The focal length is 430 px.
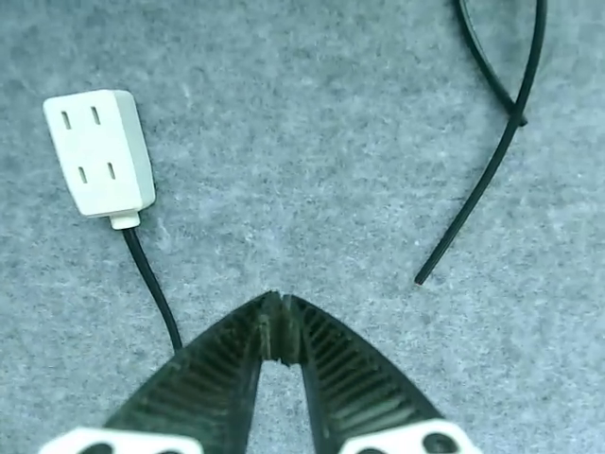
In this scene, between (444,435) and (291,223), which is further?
(291,223)

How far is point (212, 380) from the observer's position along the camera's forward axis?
0.297 feet

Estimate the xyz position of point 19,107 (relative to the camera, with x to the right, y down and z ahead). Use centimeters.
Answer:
(-12.9, -5.3, 18.7)

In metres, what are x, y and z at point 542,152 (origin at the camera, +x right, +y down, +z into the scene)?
(0.096, -0.031, 0.180)

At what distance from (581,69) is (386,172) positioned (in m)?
0.088

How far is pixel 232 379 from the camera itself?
0.300ft

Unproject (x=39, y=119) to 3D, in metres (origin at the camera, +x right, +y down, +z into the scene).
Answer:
(-0.120, -0.047, 0.187)

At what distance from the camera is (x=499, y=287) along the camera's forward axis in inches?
7.51

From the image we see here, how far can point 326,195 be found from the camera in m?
0.187

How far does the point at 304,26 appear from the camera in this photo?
17.6cm

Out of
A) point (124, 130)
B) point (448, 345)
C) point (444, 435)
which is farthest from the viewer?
point (448, 345)

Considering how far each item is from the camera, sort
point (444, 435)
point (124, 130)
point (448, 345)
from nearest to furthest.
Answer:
point (444, 435), point (124, 130), point (448, 345)

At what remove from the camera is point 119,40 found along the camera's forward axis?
0.180m

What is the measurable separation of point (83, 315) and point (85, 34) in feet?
0.412

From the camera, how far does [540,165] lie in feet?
0.593

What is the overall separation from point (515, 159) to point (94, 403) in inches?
8.94

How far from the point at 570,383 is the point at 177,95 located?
0.720 feet

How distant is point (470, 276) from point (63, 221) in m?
0.185

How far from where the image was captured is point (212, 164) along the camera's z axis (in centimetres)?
18.7

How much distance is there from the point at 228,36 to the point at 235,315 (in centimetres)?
12.2

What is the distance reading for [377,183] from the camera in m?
0.185

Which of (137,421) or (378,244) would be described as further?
(378,244)
